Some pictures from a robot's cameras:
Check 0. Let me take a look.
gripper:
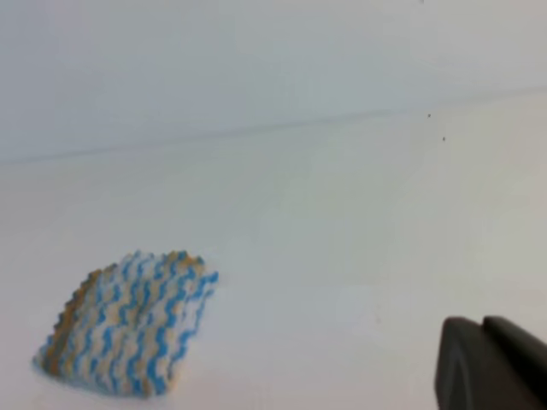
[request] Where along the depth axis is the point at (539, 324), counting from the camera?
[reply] About 32.1 centimetres.
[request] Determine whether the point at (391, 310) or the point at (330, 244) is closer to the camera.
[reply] The point at (391, 310).
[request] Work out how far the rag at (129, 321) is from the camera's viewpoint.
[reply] About 32.9 centimetres.
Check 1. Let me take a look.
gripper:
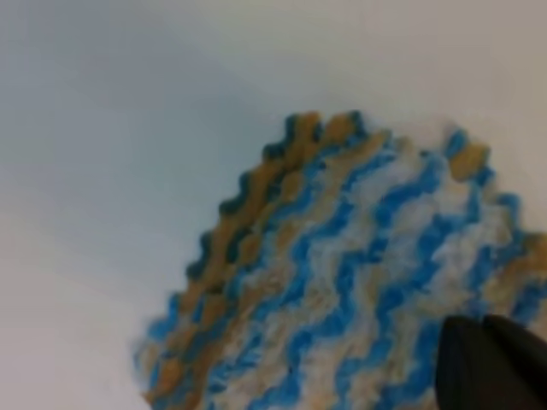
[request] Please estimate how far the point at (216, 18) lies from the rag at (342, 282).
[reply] About 8.2 centimetres.
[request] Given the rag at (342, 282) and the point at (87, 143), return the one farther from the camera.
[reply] The point at (87, 143).
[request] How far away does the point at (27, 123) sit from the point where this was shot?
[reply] About 15.3 centimetres.
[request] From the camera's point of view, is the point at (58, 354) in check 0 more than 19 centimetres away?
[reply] Yep.
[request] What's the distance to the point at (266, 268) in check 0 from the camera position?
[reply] About 38.6 centimetres.
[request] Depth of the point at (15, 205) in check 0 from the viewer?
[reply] About 47.8 centimetres.
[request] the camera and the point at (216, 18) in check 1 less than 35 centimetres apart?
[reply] Yep.
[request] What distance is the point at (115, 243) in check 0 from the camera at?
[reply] About 42.4 centimetres.
